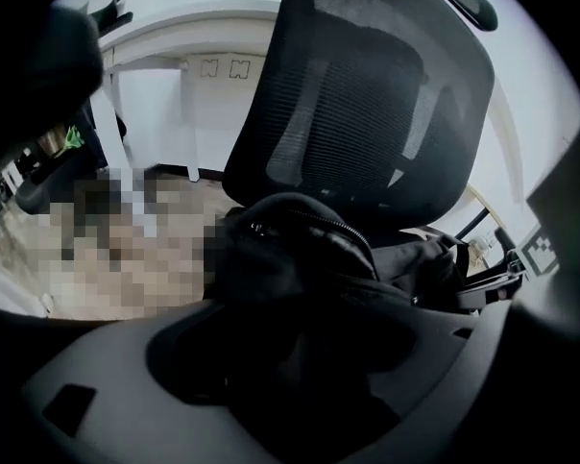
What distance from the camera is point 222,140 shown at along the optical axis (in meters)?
0.773

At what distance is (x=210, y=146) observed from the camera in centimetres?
79.1

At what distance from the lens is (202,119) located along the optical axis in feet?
2.134

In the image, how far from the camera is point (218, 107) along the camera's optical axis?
0.610 metres

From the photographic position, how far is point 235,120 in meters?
0.684

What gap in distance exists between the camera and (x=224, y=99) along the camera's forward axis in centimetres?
58.1

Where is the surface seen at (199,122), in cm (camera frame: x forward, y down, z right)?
(66.0, -66.6, -55.0)

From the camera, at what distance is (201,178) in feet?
3.163

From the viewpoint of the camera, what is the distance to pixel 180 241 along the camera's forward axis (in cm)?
66.6

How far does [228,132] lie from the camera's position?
733 millimetres
